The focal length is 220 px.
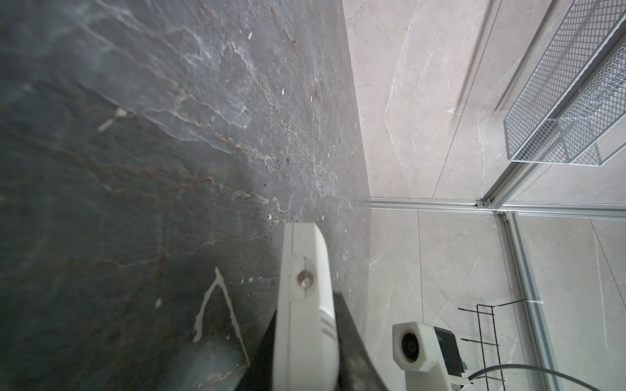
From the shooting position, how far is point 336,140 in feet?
0.973

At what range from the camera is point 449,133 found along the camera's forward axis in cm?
55.0

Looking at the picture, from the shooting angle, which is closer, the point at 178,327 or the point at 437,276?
the point at 178,327

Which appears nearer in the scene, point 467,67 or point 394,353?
point 394,353

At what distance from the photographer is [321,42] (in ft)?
0.755

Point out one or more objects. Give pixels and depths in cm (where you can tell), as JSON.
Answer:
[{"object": "remote", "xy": [305, 305], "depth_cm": 6.4}, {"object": "thin white bent wire", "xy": [226, 298]}]

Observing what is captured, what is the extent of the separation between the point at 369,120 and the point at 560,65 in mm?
321

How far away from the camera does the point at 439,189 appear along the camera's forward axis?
31.05 inches

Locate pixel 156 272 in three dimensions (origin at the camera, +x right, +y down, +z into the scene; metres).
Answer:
(-0.050, 0.026, 0.070)

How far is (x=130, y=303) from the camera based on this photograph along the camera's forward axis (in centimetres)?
6.3

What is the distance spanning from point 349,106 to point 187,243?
35.8 cm

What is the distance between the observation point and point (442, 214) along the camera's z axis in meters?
0.852

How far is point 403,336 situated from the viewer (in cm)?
20.0

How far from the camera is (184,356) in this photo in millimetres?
80

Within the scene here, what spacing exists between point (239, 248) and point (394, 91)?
1.557ft

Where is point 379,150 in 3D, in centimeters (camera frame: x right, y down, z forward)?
(19.6, -9.7, 64.7)

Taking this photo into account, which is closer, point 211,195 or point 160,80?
point 160,80

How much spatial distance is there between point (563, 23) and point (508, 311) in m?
0.723
